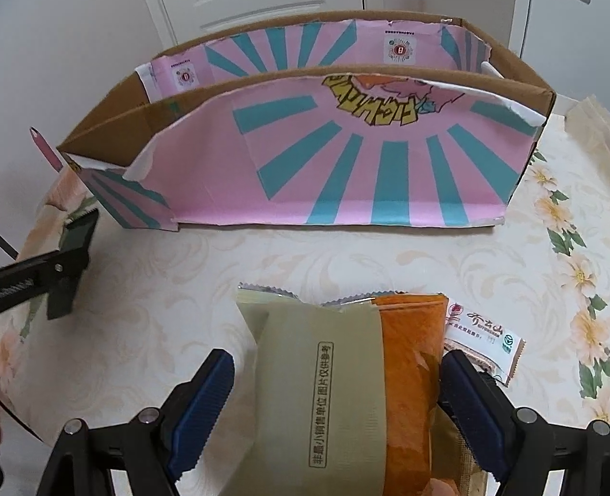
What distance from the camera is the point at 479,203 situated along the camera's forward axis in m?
0.15

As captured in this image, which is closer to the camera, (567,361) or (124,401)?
(567,361)

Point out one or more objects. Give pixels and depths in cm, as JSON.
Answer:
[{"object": "round table", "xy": [286, 255], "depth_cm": 18.3}, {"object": "white sachet", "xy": [484, 337], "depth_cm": 12.5}, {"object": "box", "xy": [359, 178], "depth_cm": 15.6}]

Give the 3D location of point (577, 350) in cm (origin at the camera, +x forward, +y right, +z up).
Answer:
(10.8, 15.7, -5.6)

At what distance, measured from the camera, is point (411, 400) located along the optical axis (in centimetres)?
8.3

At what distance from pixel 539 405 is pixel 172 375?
207 millimetres

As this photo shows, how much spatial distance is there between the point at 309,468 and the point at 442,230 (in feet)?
0.51

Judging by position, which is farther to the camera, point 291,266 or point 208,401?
point 291,266

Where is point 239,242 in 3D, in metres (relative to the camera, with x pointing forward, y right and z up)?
(0.197, -0.045, 0.004)

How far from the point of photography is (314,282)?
0.552ft

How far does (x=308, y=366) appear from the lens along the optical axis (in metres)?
0.09

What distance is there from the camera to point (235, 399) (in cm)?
13.7

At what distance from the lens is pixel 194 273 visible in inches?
7.46

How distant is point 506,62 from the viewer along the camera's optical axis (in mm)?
123

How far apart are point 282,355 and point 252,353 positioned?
0.06 m

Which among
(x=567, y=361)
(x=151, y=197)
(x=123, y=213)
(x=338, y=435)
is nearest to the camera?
(x=338, y=435)

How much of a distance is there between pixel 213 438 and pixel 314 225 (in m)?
0.14

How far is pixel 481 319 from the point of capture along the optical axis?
0.13 metres
